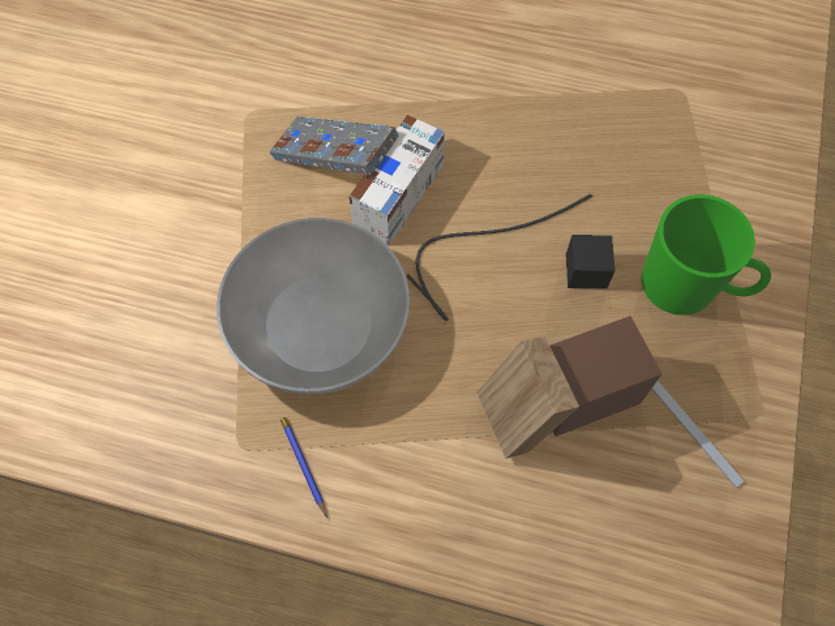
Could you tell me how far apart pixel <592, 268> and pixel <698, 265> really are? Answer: 13.8 centimeters.
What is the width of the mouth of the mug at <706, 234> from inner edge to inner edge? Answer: 8.8 centimeters.
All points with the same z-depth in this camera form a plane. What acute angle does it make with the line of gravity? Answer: 65°.
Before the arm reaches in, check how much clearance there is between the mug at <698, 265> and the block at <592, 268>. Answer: 3.6 centimeters.
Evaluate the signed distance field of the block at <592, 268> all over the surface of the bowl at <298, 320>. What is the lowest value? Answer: 18.2 centimeters.
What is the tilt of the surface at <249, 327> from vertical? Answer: 47°.
